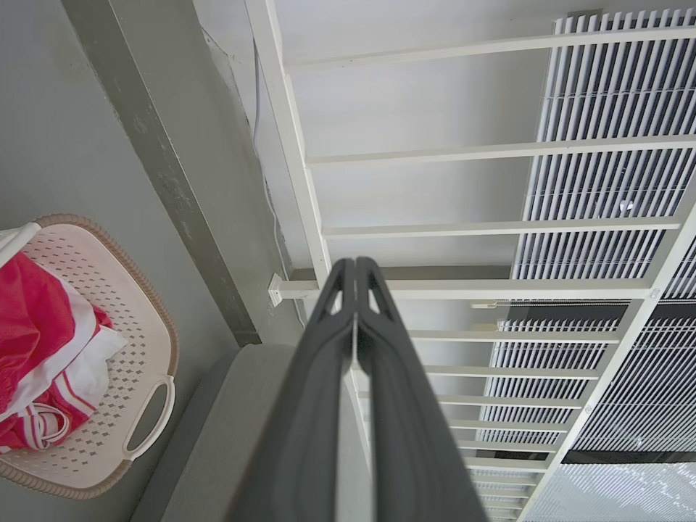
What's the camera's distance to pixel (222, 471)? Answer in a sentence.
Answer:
Pixel (222, 471) is at a depth of 57.0 cm.
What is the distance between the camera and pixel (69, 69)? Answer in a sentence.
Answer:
The depth of pixel (69, 69) is 48.8 cm.
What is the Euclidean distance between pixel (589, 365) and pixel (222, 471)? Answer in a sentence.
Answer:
The vector from pixel (589, 365) to pixel (222, 471) has a length of 112.1 cm.
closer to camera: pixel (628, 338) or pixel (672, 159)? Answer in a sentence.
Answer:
Of pixel (628, 338) and pixel (672, 159), the camera is closer to pixel (672, 159).
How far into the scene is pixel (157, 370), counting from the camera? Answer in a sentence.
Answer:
Along the camera's viewing axis, pixel (157, 370) is 50.2 cm out.
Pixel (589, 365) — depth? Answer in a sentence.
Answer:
The camera sees pixel (589, 365) at a depth of 113.1 cm.
